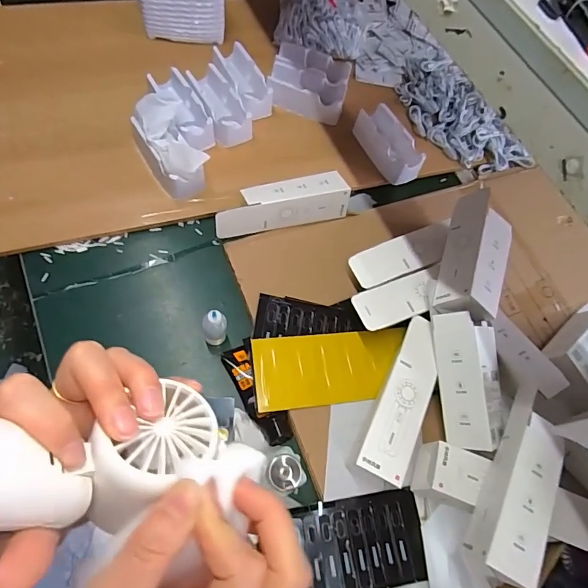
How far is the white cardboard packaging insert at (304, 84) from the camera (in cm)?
90.2
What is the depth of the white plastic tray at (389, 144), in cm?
85.8
